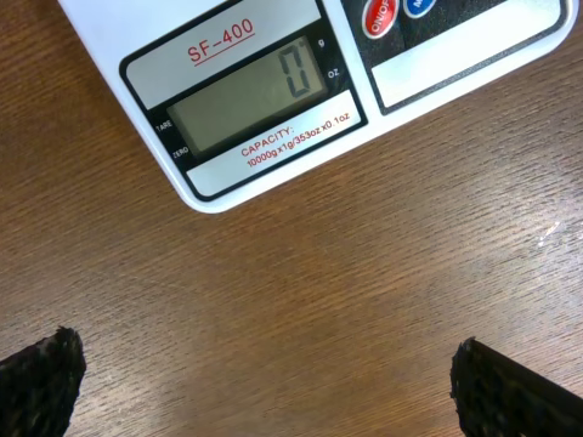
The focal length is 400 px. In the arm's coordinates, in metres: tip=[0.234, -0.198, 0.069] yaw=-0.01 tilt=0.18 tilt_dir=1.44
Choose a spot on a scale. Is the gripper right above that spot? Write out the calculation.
Scale: pixel (259, 84)
Going straight down, the gripper lands at: (269, 245)
Error right in the picture ≈ -0.004 m
Error up in the picture ≈ 0.066 m
Picture right, in the arm's axes = (cos(yaw), sin(yaw)) = (cos(-0.01), sin(-0.01)) = (1.000, -0.010)
Picture up, in the arm's axes = (-sin(yaw), cos(yaw)) = (0.010, 1.000)
Move = error right × picture right + error up × picture up = -0.004 × (1.000, -0.010) + 0.066 × (0.010, 1.000) = (-0.003, 0.066) m
Target = tip + move = (0.234, -0.198) + (-0.003, 0.066) = (0.231, -0.132) m
Distance to move = √((-0.003)² + 0.066²) = 0.066 m
Lined up (within 0.02 m)? 0.066 ≥ 0.02, so no
